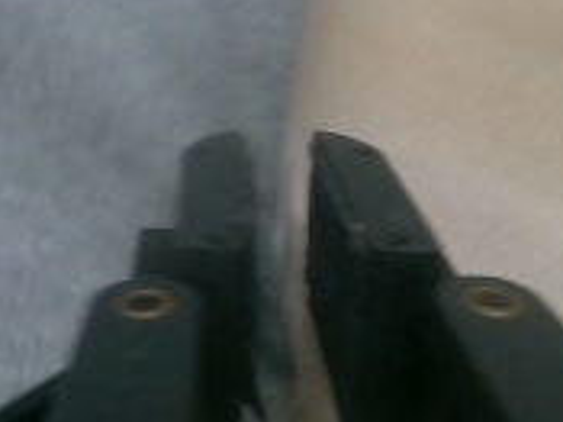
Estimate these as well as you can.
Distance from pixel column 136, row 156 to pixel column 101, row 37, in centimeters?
Approx. 2.8 centimeters
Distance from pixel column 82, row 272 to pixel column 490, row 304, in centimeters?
Approx. 6.0 centimeters
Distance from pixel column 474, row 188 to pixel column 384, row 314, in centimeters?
Approx. 6.1 centimeters
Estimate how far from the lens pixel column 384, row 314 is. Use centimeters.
Approx. 7.9 centimeters
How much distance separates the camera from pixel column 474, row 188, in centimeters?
Approx. 13.3 centimeters
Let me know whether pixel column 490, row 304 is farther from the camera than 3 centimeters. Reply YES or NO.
YES
